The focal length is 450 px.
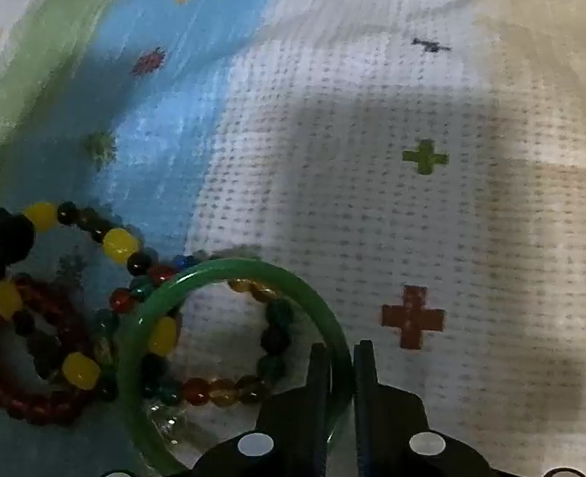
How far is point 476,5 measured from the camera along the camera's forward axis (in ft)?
0.588

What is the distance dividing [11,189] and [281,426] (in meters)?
0.193

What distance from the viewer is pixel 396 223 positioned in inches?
5.71

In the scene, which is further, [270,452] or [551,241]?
[551,241]

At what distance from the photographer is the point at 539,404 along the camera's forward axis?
0.113 meters

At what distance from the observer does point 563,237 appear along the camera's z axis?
130 millimetres

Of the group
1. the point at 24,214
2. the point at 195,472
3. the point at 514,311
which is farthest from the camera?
the point at 24,214

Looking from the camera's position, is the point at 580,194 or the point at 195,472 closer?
the point at 195,472

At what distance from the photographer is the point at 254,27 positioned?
201 mm

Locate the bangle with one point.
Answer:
(240,267)

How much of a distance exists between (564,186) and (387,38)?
0.320 feet

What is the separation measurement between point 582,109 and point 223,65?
0.156 metres

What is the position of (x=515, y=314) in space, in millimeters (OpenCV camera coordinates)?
(69, 23, 125)

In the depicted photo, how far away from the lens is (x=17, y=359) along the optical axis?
0.162m

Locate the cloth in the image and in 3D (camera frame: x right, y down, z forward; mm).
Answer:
(568, 213), at (94, -9, 133)

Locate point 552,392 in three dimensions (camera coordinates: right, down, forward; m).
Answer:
(0.078, 0.047, 0.114)

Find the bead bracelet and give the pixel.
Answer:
[110,242]

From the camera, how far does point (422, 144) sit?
6.06 inches

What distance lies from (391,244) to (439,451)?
0.080 meters

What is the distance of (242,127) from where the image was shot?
6.88 inches
